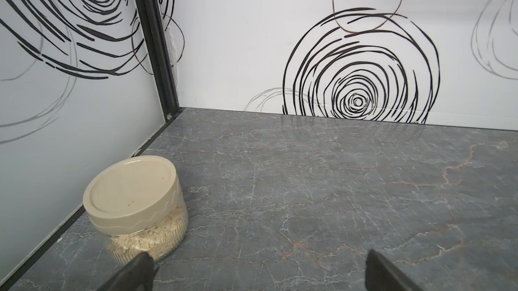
<question>fingertips to the beige-lidded jar located at (133, 203), forward component along the tool axis only? I need it in cm. Roughly is fine.</question>
<answer>Approx. 9 cm.</answer>
<question>How far apart sideways are the gripper tips and the beige-lidded jar located at (133, 203), and in what direction? I need it in cm. Roughly is fine.</question>
<answer>Something like 11 cm to the left.</answer>
